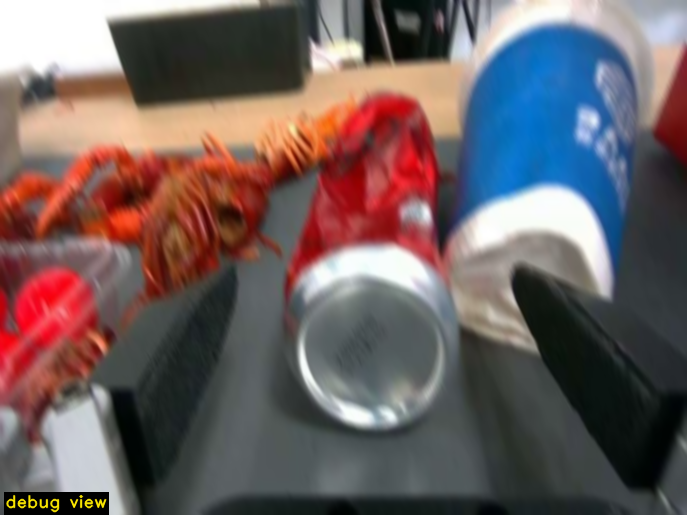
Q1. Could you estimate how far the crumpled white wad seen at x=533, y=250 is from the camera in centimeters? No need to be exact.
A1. The crumpled white wad seen at x=533, y=250 sits about 12 cm away.

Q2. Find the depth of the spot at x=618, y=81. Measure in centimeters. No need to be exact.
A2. Maybe 15 cm.

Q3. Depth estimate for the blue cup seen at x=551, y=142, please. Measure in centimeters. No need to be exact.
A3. It's 13 cm away.

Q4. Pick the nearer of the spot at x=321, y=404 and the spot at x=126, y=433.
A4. Closer: the spot at x=126, y=433

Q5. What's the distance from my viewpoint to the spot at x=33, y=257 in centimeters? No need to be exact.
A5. Roughly 17 cm from the viewpoint.

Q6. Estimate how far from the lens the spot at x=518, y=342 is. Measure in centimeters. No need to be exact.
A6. Estimated at 14 cm.

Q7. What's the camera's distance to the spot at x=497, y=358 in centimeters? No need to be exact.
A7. It's roughly 14 cm from the lens.

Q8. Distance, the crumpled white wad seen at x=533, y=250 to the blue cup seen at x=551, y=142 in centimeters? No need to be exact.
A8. About 3 cm.

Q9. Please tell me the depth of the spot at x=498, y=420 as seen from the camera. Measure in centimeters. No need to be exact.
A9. Approximately 12 cm.

